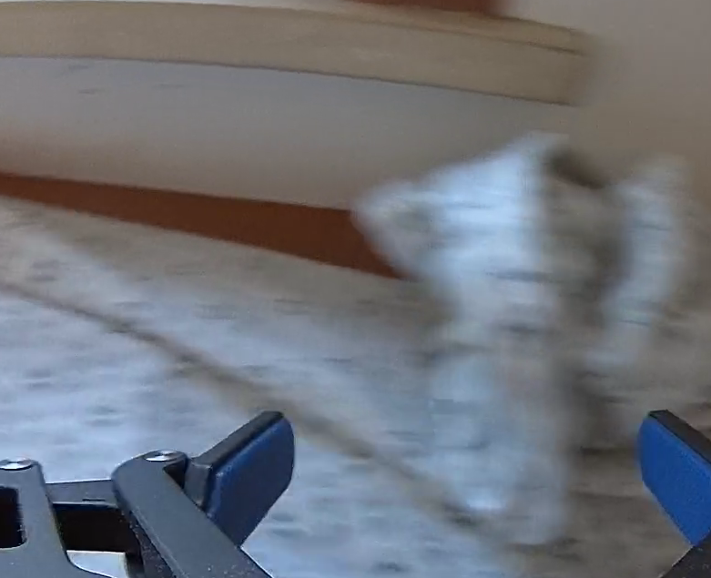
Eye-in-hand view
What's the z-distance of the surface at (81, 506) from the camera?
That's 8.5 centimetres.
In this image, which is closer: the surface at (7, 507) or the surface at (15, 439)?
The surface at (7, 507).
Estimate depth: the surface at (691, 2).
Estimated at 25.3 centimetres.
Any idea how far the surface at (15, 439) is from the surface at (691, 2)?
~31.3 centimetres
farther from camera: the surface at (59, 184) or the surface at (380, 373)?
The surface at (59, 184) is the more distant one.
